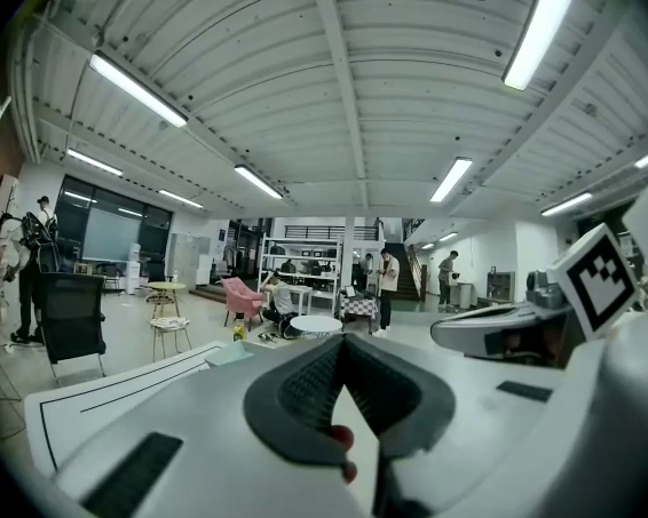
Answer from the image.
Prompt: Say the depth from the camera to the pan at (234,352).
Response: 0.479 metres from the camera.

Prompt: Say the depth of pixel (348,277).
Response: 4.253 metres from the camera.

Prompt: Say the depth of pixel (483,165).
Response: 1.799 metres from the camera.

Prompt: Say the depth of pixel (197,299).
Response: 4.284 metres from the camera.

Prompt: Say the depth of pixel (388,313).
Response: 3.195 metres from the camera.

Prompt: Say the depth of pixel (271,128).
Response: 1.881 metres from the camera.

